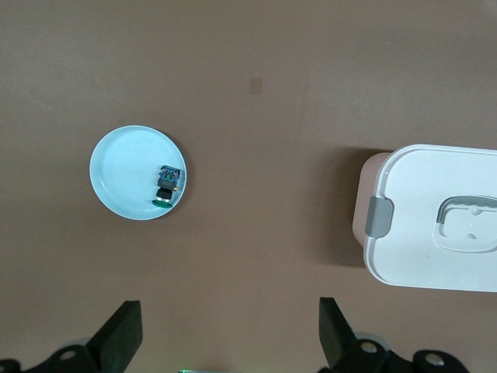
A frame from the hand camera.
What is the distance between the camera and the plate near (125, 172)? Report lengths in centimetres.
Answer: 59.5 centimetres.
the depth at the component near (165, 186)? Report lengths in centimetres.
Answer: 57.9 centimetres.
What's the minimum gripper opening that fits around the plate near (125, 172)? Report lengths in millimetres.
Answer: 187 millimetres.
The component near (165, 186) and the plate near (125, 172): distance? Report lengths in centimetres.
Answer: 9.0 centimetres.
